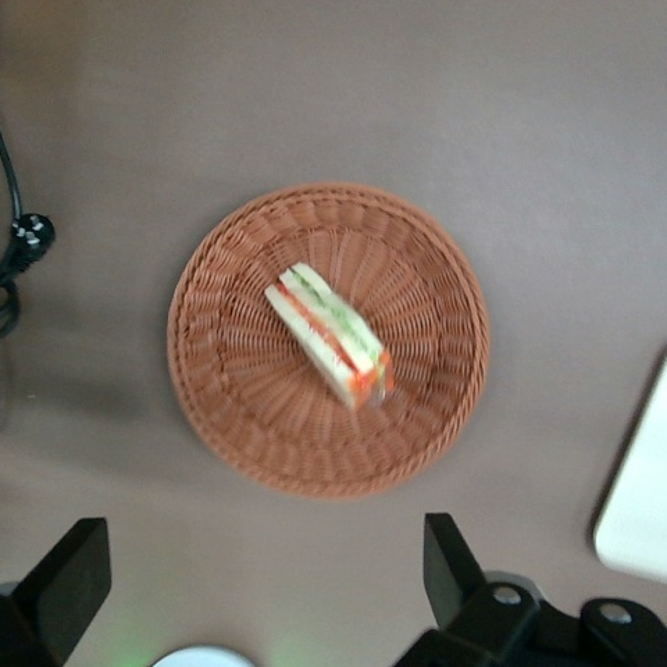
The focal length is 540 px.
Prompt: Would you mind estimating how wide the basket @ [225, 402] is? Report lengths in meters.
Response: 0.292 m

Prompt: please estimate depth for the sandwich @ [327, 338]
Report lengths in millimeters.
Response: 441 mm

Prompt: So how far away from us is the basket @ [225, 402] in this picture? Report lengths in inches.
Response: 20.8 in

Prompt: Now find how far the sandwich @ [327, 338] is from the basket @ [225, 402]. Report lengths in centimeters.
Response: 14.8 cm

